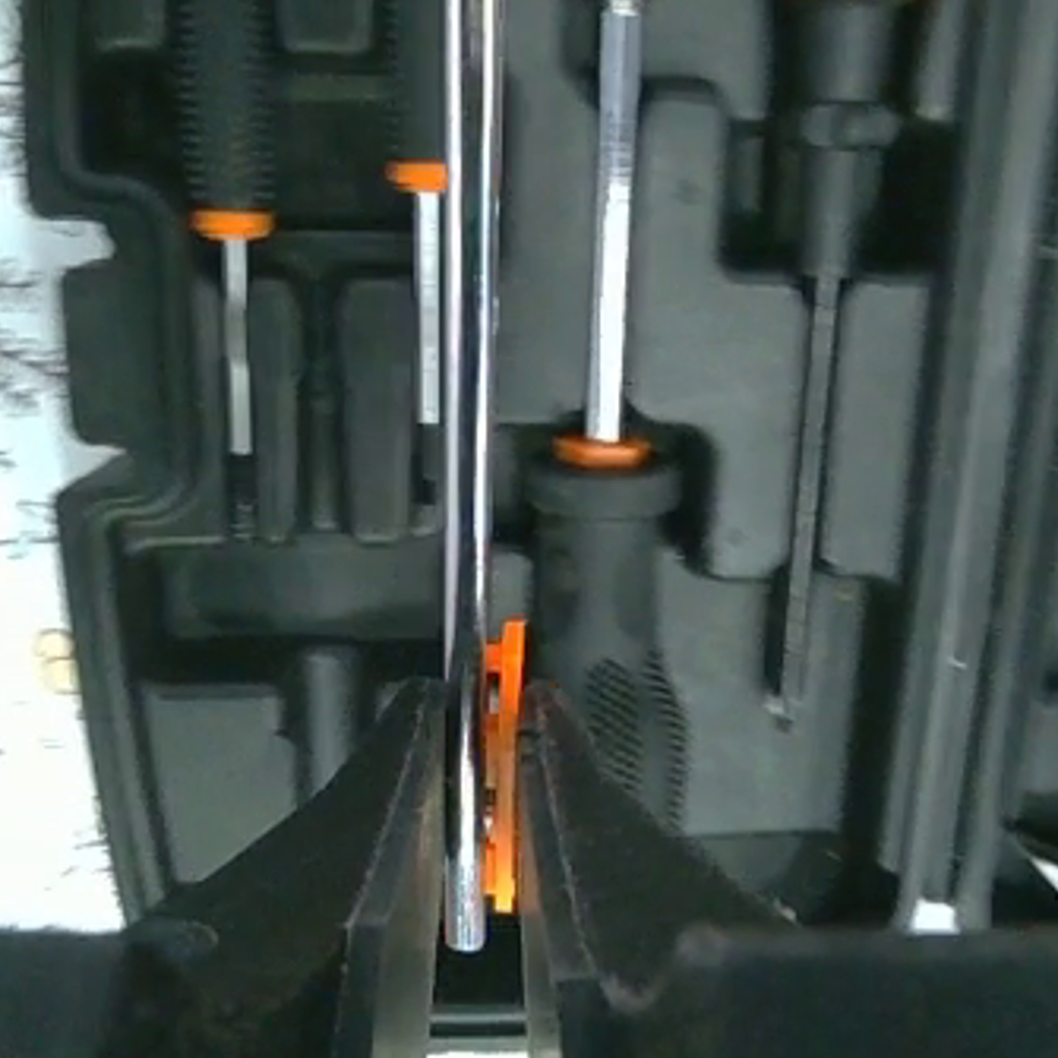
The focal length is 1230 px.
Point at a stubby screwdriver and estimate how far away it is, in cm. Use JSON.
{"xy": [222, 23], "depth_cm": 17.4}
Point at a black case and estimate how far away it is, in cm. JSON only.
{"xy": [1027, 481], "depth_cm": 19.9}
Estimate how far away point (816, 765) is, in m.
0.231
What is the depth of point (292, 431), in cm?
19.4
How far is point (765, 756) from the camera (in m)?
0.230
